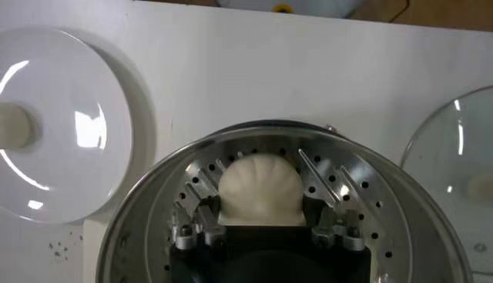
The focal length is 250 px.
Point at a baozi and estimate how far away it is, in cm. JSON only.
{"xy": [260, 188], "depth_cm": 22.6}
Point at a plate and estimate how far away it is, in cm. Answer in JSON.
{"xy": [69, 169], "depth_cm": 43.4}
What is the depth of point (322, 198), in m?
0.258
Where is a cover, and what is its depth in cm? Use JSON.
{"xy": [455, 184], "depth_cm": 38.8}
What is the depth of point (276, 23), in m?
0.383
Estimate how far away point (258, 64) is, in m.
0.391
